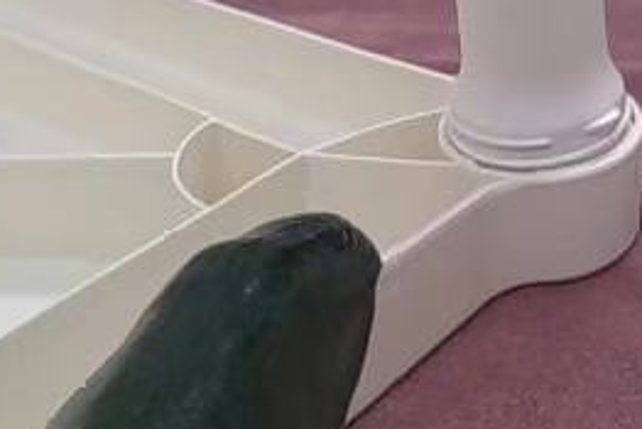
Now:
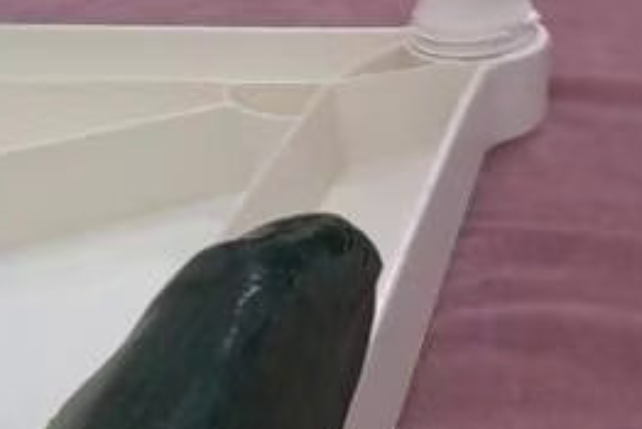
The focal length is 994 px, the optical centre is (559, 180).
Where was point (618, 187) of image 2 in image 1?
out of view
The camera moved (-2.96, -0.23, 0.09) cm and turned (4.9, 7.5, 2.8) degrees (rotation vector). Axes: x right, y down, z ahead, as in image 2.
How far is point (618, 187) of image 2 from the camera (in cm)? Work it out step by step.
Same point in image 1: out of view, so can't triangulate
Depth ~ 35.7 cm
